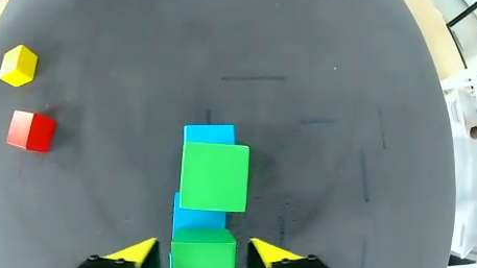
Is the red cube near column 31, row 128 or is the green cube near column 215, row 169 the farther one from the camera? red cube
